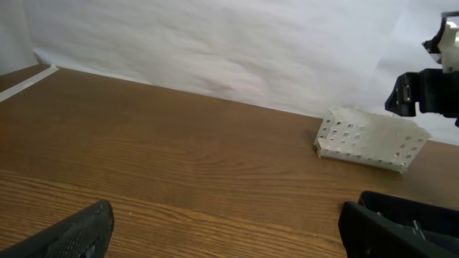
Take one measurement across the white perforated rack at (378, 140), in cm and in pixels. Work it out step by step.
True size ≈ 10.2 cm
Opposite edges: (367, 164), (376, 115)
Apparent size = √((376 − 367)² + (164 − 115)²) = 50 px
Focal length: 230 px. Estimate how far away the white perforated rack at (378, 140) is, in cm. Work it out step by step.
Distance = focal length × true size / apparent size = 230 × 10.2 / 50 = 46.9 cm
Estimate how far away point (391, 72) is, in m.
0.563
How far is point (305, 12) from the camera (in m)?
0.514
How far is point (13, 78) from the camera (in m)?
0.557
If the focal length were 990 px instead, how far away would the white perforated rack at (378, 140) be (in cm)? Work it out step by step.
Distance = focal length × true size / apparent size = 990 × 10.2 / 50 = 202.0 cm
